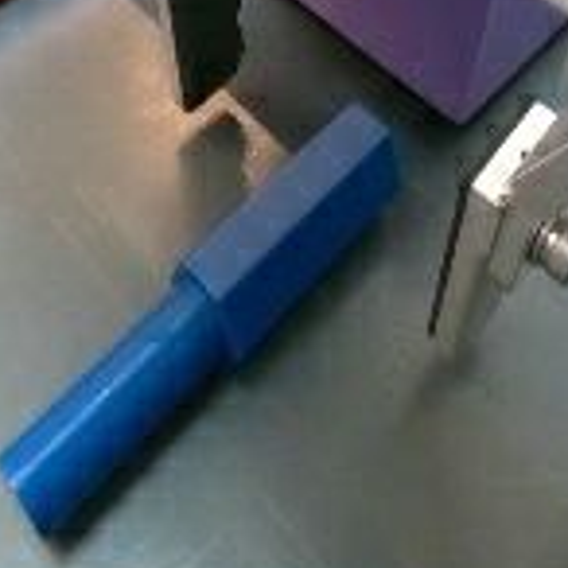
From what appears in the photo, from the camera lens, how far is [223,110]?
0.579 ft

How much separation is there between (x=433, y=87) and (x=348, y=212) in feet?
0.16

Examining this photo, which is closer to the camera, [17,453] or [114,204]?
[17,453]

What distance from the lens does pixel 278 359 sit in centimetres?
13.7

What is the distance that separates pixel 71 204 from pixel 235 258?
0.186ft

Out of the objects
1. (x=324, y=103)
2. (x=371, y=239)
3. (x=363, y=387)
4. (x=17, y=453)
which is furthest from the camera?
(x=324, y=103)

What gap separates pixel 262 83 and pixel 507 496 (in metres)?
0.11

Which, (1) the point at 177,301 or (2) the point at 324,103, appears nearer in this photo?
(1) the point at 177,301

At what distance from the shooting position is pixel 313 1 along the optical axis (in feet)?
0.63

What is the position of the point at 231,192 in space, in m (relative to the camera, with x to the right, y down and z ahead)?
(-0.014, -0.018, 0.162)

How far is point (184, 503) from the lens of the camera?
121 mm

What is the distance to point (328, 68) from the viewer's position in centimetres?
18.7

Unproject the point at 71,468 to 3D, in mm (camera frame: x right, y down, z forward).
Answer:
(-39, 25, 110)

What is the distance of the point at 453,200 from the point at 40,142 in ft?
0.37

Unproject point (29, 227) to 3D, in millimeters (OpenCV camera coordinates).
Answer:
(-65, -11, 155)

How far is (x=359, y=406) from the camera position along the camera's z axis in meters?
0.13

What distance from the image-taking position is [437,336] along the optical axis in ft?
0.44

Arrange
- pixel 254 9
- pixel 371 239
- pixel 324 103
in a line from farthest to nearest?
pixel 254 9
pixel 324 103
pixel 371 239

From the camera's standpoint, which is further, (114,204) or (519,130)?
(114,204)

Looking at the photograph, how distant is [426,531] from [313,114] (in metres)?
0.10

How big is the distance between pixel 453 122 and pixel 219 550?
113 mm

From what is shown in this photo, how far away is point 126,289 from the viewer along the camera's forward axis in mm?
146

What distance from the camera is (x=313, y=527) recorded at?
0.392 feet
